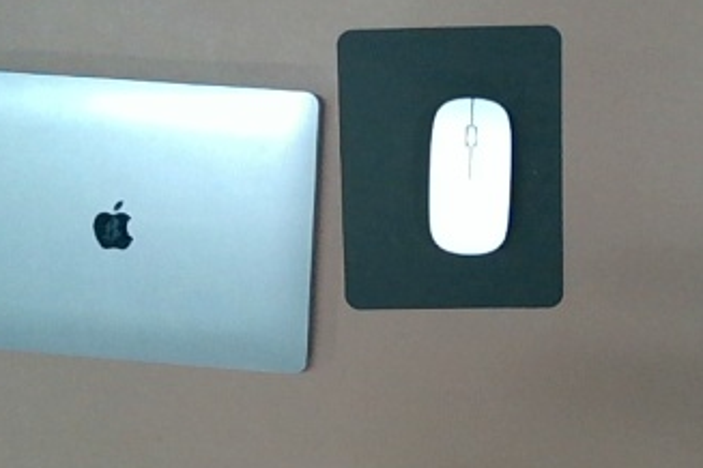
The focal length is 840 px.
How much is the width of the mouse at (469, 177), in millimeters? About 59mm.
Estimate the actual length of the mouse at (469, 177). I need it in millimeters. About 116mm.
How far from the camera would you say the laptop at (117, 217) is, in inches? About 24.5in.
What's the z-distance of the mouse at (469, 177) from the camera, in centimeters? About 60.5cm.
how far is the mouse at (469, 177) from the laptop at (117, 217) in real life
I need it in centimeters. About 26.6cm.
